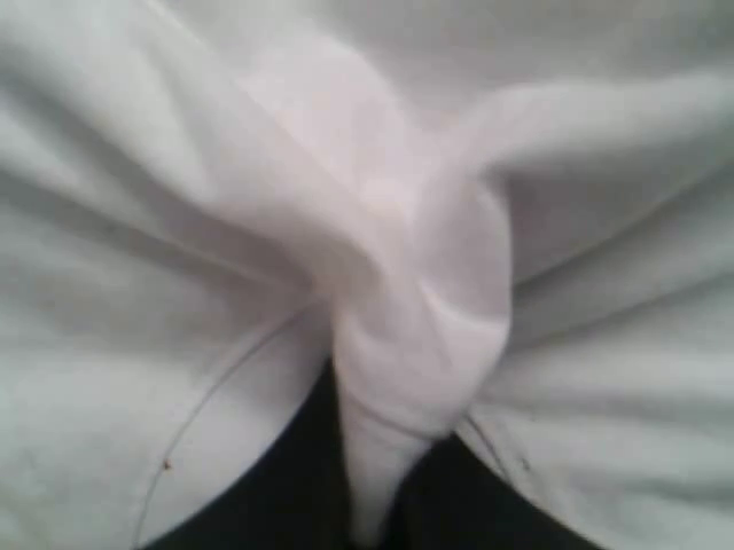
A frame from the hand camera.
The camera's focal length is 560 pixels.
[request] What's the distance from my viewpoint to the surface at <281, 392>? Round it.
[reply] The camera is 12 centimetres from the surface at <281, 392>.
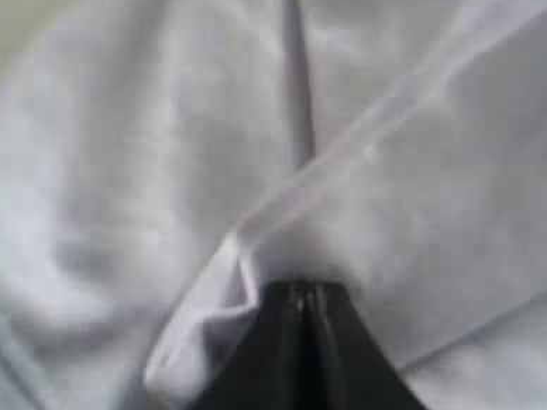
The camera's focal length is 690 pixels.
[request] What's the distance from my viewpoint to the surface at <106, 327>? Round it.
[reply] The camera is 12 centimetres from the surface at <106, 327>.
